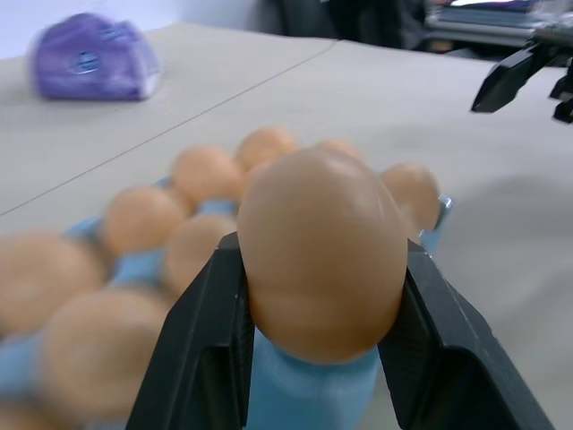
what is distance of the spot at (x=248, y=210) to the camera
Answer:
Around 2.9 in.
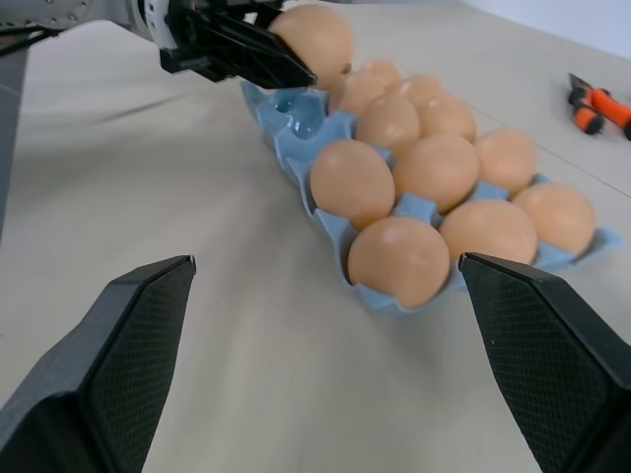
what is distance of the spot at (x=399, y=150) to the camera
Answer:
Around 9.5 in.
